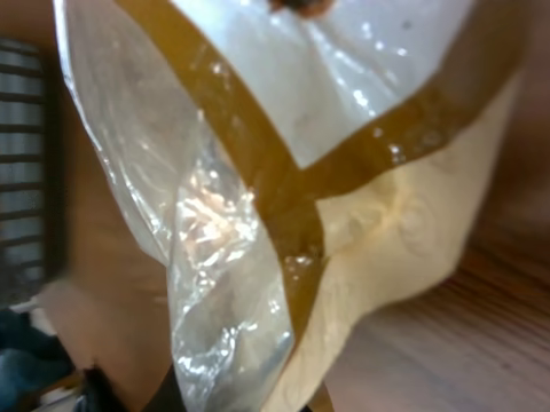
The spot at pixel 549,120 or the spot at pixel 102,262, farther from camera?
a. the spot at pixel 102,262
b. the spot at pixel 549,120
a
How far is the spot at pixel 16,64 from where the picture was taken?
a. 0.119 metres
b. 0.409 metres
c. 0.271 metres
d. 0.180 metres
b
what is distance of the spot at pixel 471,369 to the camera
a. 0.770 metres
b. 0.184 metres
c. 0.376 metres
b
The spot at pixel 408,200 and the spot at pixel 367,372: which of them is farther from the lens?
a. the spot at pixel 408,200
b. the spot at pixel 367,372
b
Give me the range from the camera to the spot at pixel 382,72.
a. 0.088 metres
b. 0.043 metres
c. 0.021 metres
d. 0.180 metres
d
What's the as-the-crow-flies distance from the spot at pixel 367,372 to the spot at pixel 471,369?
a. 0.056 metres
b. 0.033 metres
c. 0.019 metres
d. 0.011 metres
a
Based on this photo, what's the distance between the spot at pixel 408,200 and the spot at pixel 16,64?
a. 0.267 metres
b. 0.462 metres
b
